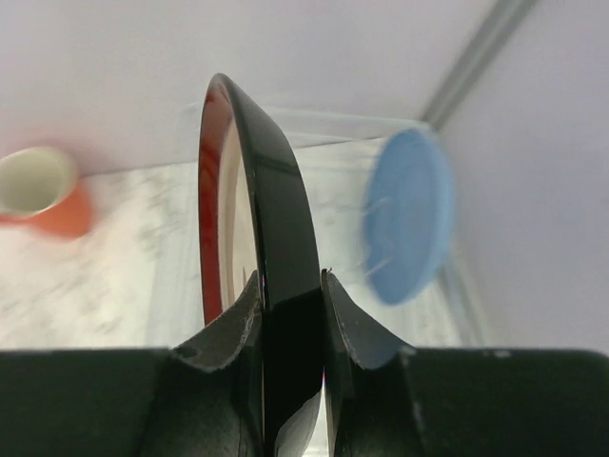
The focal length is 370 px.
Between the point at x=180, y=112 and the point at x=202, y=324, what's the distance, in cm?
25.8 centimetres
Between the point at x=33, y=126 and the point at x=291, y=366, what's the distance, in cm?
44.5 centimetres
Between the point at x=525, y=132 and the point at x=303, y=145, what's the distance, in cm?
29.7 centimetres
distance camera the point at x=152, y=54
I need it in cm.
36.1 centimetres
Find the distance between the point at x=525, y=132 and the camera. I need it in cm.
41.8 centimetres
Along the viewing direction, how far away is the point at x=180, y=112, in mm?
445 millimetres
